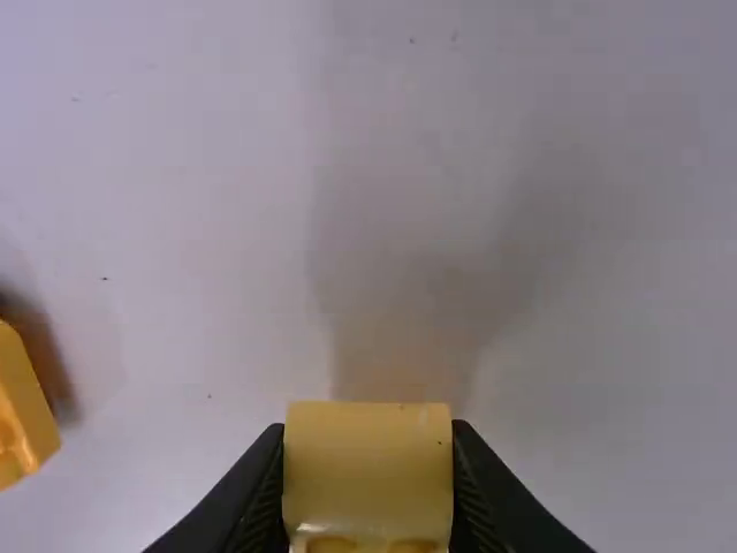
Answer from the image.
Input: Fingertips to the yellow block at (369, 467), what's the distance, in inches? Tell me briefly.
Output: The distance from the fingertips to the yellow block at (369, 467) is 0.4 in.
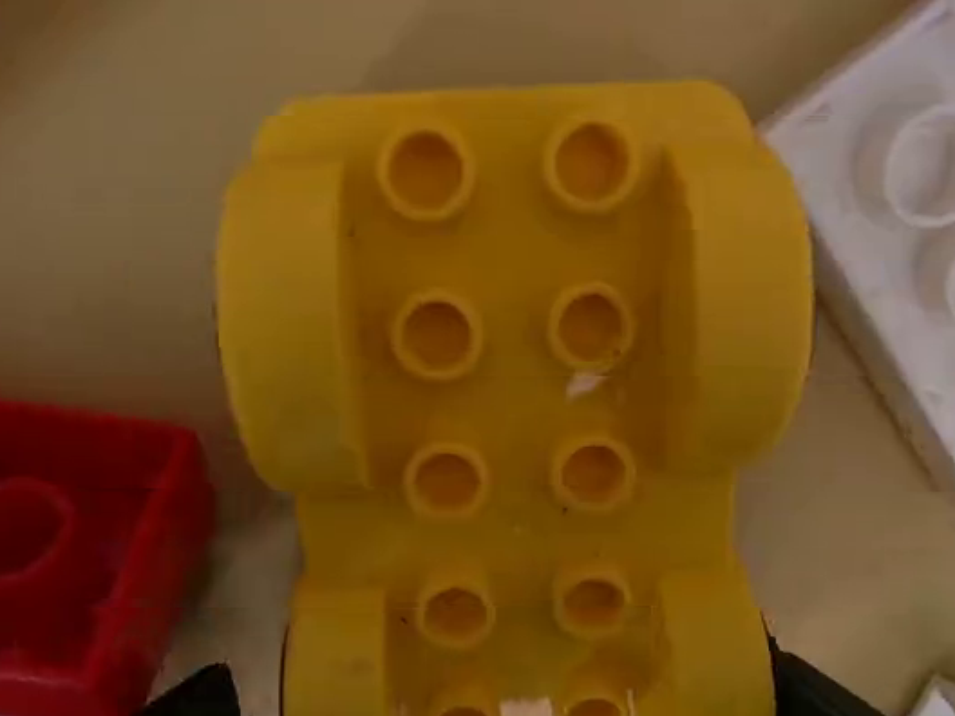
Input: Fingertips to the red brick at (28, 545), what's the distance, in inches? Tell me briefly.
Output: The distance from the fingertips to the red brick at (28, 545) is 2.4 in.
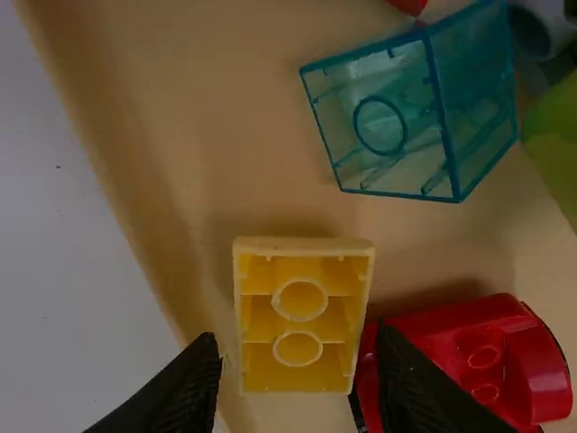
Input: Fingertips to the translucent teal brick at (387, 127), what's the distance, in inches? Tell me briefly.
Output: The distance from the fingertips to the translucent teal brick at (387, 127) is 2.4 in.
